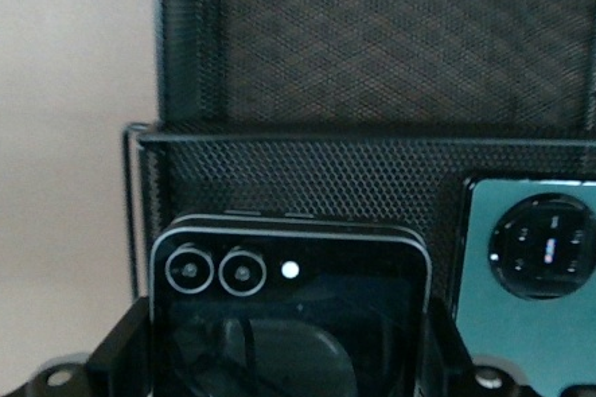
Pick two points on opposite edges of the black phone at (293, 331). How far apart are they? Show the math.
Real size: about 7.3 cm
Endpoints: (153, 330), (419, 332)
Size in pixels = sqrt((419 - 153)^2 + (332 - 330)^2) = 266 px
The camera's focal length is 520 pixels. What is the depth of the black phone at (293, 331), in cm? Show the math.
Depth = focal length * real size / size in pixels = 520 * 7.3 / 266 = 14.3 cm
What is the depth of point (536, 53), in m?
0.333
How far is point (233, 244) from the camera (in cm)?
13.9
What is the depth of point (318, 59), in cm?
32.6
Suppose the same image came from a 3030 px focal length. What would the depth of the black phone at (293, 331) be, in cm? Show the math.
Depth = focal length * real size / size in pixels = 3030 * 7.3 / 266 = 83.2 cm
